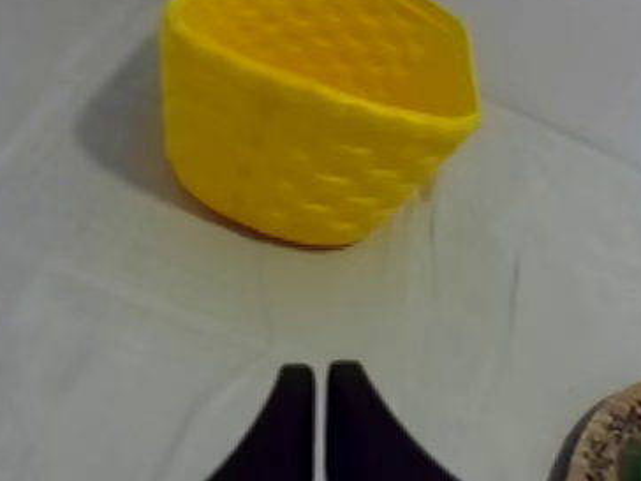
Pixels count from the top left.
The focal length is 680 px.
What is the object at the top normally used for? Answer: It is normally used for holding or storing small items.
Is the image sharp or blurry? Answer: Somewhat blurry
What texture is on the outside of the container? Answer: A bumpy, woven-like pattern
The surface at [51, 367] nearer to the lens than the surface at [353, 332]? (Y/N) Answer: Y
